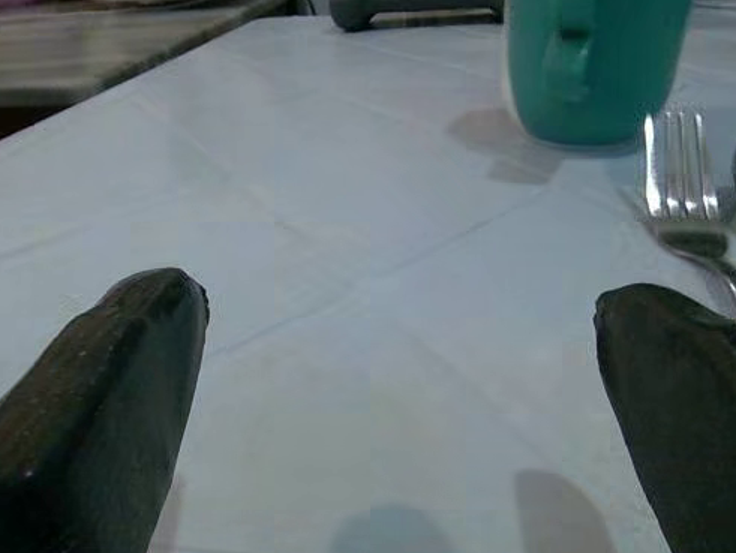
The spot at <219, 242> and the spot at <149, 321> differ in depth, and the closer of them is the spot at <149, 321>.
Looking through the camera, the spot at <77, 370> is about 67 mm away.
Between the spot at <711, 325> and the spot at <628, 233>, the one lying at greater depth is the spot at <628, 233>.
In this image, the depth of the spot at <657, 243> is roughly 211 mm.
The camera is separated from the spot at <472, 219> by 239 mm.
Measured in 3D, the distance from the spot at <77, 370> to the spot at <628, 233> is 200 mm.
